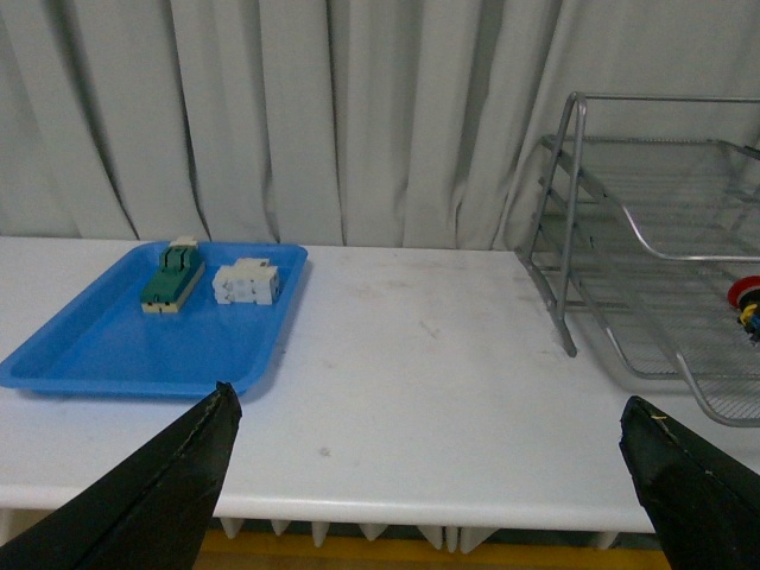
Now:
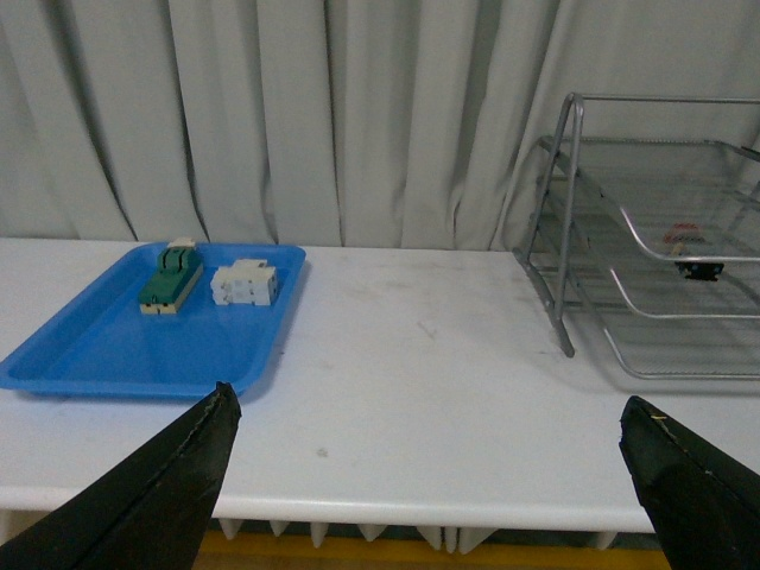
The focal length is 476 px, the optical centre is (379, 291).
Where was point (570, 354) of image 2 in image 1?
[572, 354]
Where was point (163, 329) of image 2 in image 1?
[164, 328]
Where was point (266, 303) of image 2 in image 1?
[268, 302]
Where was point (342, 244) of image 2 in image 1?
[344, 243]
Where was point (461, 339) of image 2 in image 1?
[463, 338]
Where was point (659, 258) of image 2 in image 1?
[662, 257]
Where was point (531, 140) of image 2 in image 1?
[533, 140]
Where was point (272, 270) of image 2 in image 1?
[274, 269]
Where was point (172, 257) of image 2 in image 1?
[174, 255]
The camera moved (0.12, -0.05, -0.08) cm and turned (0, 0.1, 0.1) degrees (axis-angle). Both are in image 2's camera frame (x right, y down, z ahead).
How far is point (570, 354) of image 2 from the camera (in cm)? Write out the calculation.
Match in image 1: (572, 354)
Lens distortion: small
With the camera's turn undone = (572, 354) rotated by (0, -0.1, -0.1) degrees = (571, 354)
Disparity in x = 571 - 570 = 1 px, too small to triangulate
Depth: about 53.6 cm
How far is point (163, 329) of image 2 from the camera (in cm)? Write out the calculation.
Match in image 1: (164, 328)
Lens distortion: small
With the camera's turn undone = (164, 328) rotated by (0, -0.1, -0.1) degrees = (163, 328)
Disparity in y = 328 - 329 = -1 px, too small to triangulate
Depth: about 58.2 cm
